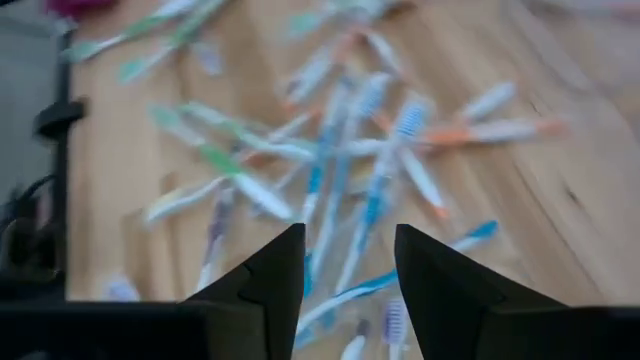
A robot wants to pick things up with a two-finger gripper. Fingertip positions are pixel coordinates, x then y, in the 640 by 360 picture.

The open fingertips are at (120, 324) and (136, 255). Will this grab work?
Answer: Yes

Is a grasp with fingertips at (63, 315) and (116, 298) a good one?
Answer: No

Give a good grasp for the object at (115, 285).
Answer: [[124, 311], [134, 266]]

